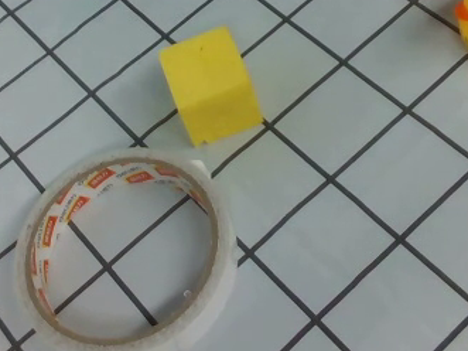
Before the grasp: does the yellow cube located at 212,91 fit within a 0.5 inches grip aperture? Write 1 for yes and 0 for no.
0
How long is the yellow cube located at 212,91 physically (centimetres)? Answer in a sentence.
The object referred to as the yellow cube located at 212,91 is roughly 4.7 centimetres long.
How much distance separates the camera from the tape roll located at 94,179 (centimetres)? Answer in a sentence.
Relative to the camera, the tape roll located at 94,179 sits at a depth of 38.1 centimetres.
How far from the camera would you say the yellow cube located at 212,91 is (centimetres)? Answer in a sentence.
The z-distance from the camera to the yellow cube located at 212,91 is 36.7 centimetres.
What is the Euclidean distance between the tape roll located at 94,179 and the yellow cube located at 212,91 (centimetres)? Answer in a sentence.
Measured point to point, the tape roll located at 94,179 and the yellow cube located at 212,91 are 6.7 centimetres apart.
